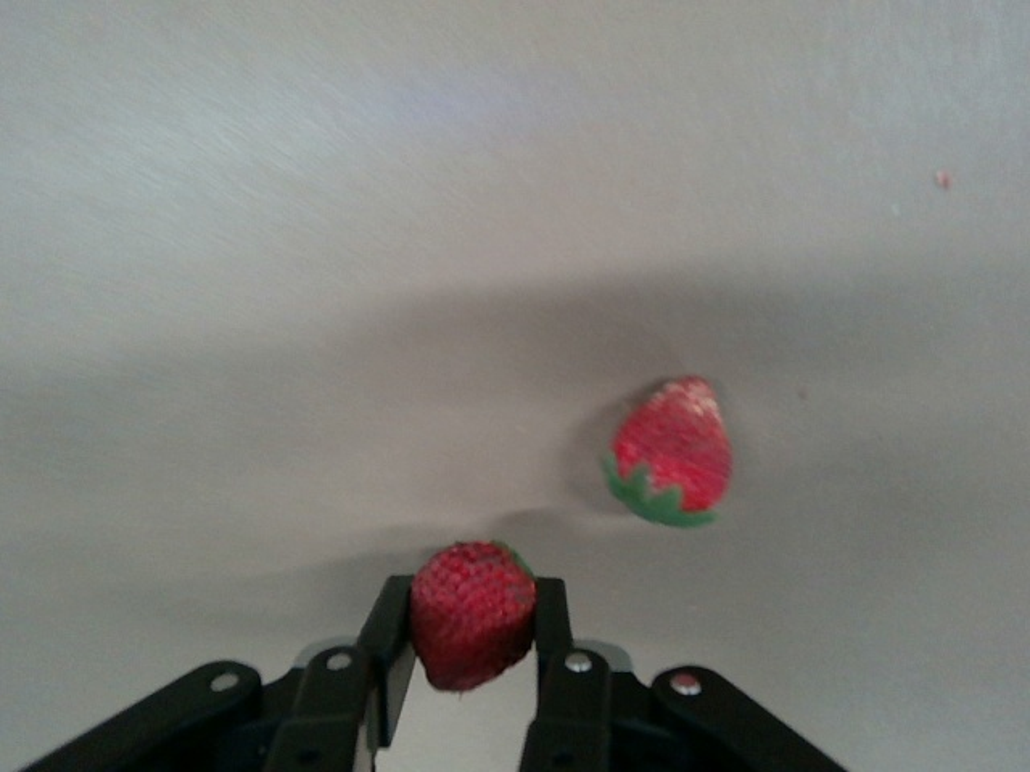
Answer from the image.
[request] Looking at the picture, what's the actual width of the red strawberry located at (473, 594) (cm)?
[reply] About 2.8 centimetres.
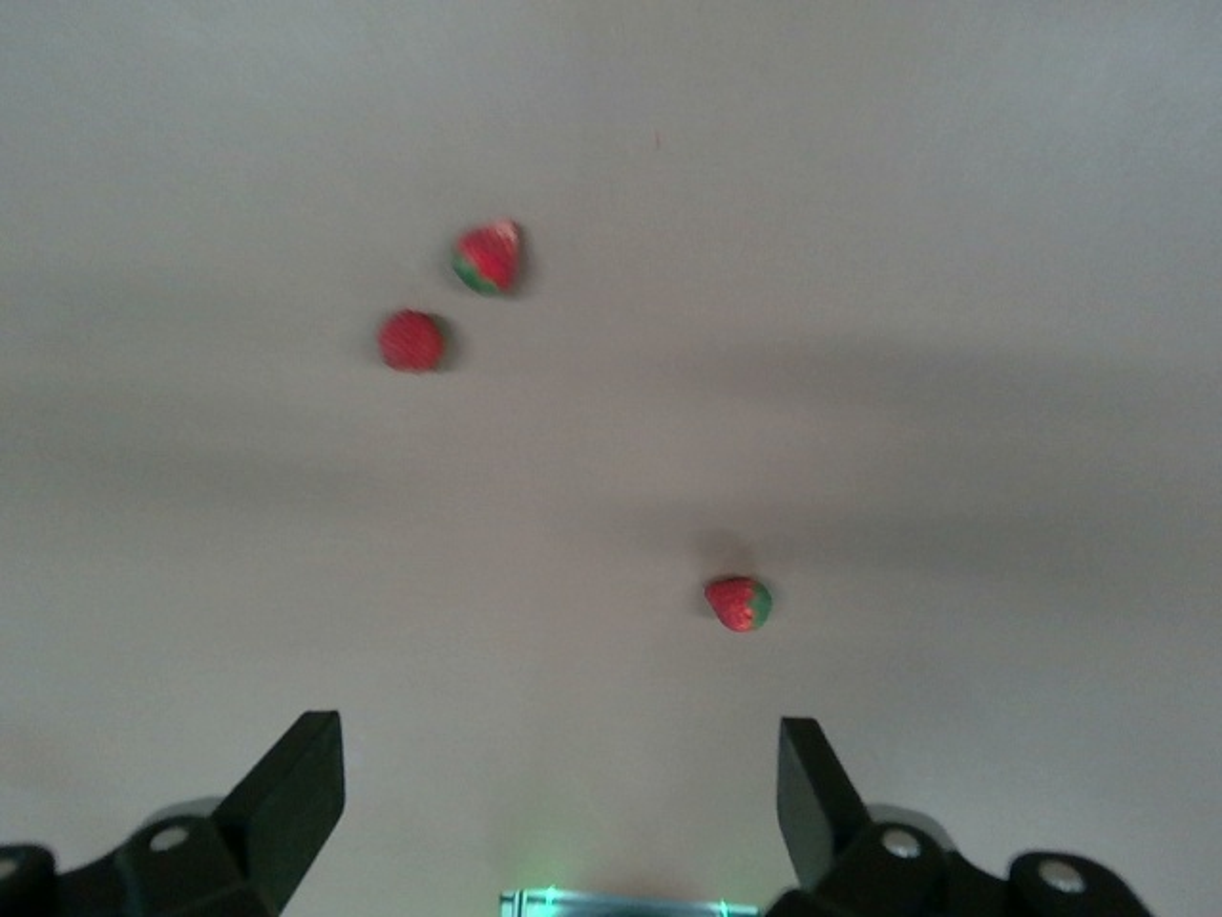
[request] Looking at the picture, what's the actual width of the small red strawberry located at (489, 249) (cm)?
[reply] About 3.1 centimetres.
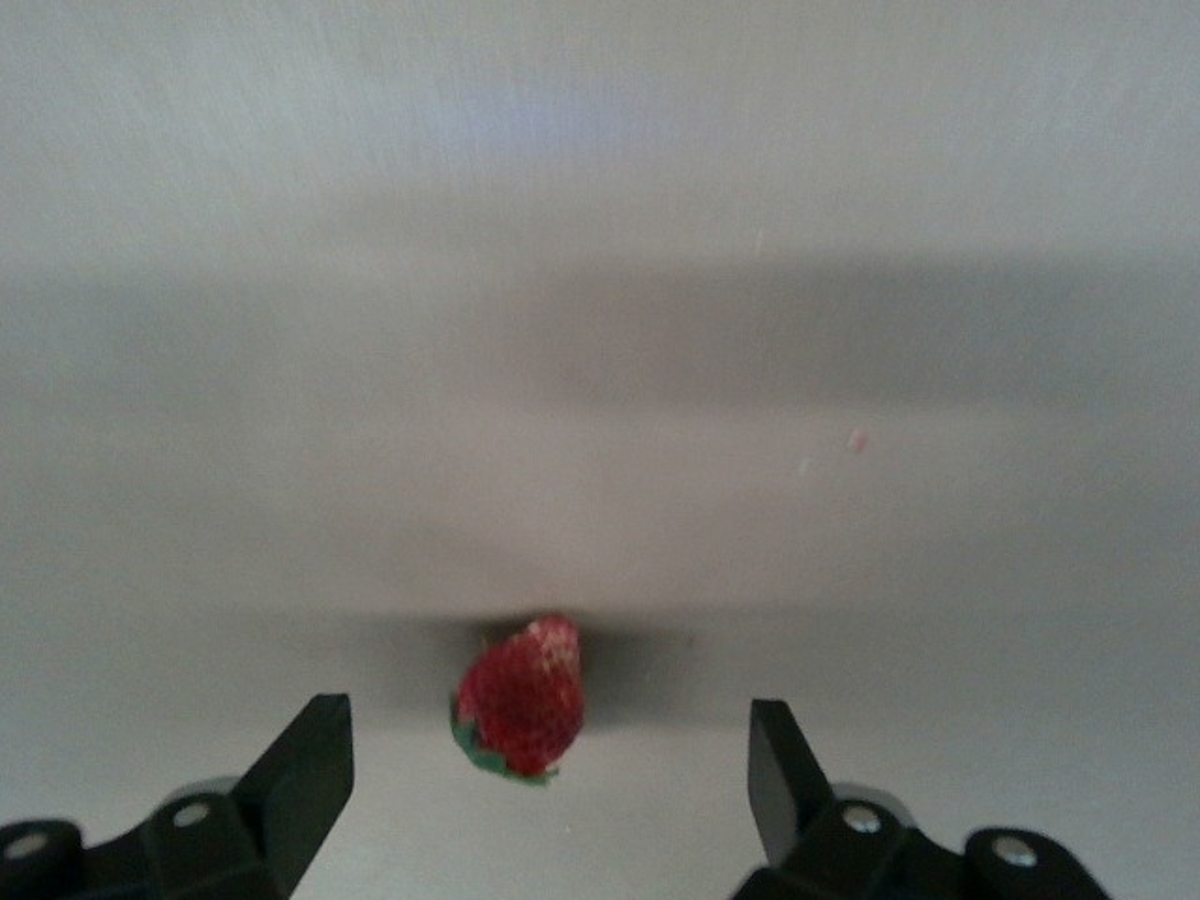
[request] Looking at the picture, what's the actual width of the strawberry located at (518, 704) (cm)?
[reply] About 3.0 centimetres.
